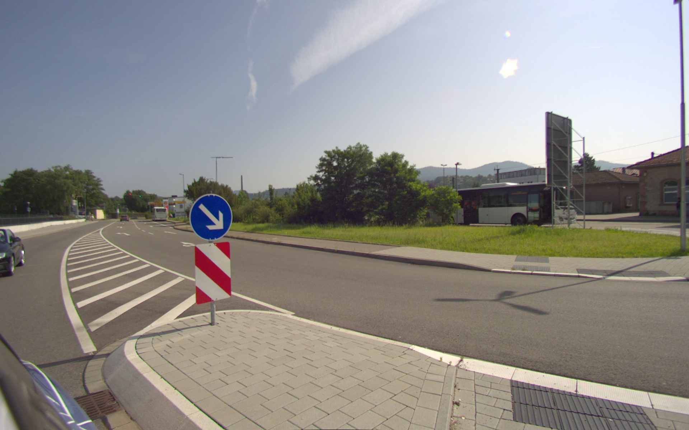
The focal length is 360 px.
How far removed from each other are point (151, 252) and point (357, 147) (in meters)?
20.1

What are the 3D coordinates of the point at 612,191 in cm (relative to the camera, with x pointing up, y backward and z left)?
(243, -4079, -3111)

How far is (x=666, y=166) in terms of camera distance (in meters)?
31.9

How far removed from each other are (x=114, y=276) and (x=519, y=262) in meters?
11.0

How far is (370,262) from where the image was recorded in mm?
12001

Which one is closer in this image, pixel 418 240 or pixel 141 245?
pixel 418 240

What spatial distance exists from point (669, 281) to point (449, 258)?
5.00 metres

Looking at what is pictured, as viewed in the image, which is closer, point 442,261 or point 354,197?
point 442,261

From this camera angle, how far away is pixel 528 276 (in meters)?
8.53

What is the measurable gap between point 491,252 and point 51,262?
15433 mm

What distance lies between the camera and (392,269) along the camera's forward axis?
1019cm

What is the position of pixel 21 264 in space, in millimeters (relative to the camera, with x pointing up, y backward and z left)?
(-1718, -12413, 11017)

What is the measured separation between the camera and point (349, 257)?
43.4ft

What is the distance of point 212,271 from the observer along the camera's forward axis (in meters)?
10.1

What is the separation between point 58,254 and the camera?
50.2 ft

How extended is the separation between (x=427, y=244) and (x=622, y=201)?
38.1 m

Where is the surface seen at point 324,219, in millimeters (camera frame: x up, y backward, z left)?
(-541, -35122, 1419)

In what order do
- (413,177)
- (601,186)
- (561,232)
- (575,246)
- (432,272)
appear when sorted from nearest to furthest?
(432,272) < (575,246) < (561,232) < (413,177) < (601,186)

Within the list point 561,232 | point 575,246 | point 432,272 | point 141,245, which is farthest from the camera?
point 141,245

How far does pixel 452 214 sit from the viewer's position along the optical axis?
2626 cm

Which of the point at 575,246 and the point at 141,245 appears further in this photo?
the point at 141,245

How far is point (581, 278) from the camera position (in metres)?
8.16

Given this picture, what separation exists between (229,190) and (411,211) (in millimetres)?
34760
